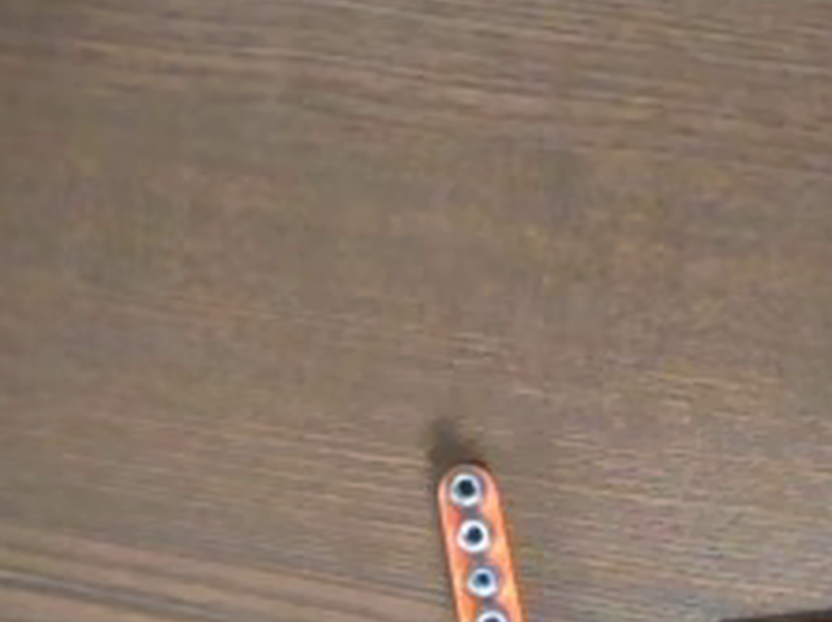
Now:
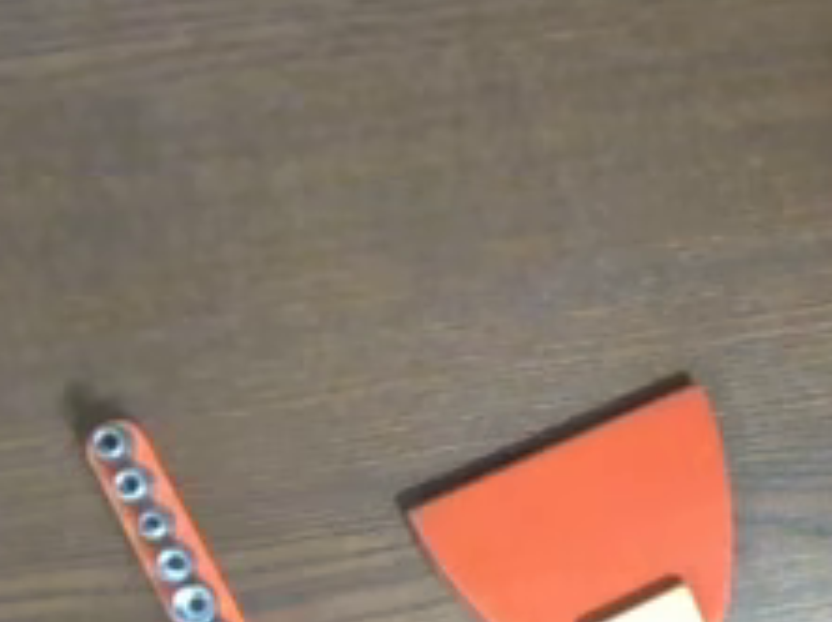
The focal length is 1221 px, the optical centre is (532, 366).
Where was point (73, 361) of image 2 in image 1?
[448, 393]
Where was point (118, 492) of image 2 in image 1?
[459, 540]
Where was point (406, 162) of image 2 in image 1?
[823, 290]
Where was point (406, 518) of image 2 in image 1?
out of view
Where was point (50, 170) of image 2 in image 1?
[480, 205]
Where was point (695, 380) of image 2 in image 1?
out of view
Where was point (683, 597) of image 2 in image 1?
out of view
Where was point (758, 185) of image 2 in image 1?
out of view
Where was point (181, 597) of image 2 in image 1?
out of view
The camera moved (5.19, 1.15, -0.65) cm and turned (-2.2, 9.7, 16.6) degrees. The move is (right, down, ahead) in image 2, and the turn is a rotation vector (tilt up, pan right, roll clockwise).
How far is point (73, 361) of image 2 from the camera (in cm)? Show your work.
Match in image 1: (448, 393)
Lens distortion: small
With the camera's turn undone = (448, 393) rotated by (2.2, -9.7, -16.6) degrees = (244, 401)
Shift in x = 244 - 73 = 171 px
Pixels from centre = 244 - 532 = -288 px
Depth = (focal length * move right - pixels from centre * move ahead) / shift = (1221 * 5.19 - (-288) * (-0.65)) / 171 = (6336.99 - 187.2) / 171 = 6149.79 / 171 = 36.0 cm
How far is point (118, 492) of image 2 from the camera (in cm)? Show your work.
Match in image 1: (459, 540)
Lens distortion: small
With the camera's turn undone = (459, 540) rotated by (2.2, -9.7, -16.6) degrees = (299, 540)
Shift in x = 299 - 118 = 181 px
Pixels from centre = 299 - 532 = -233 px
Depth = (focal length * move right - pixels from centre * move ahead) / shift = (1221 * 5.19 - (-233) * (-0.65)) / 181 = (6336.99 - 151.45) / 181 = 6185.54 / 181 = 34.2 cm
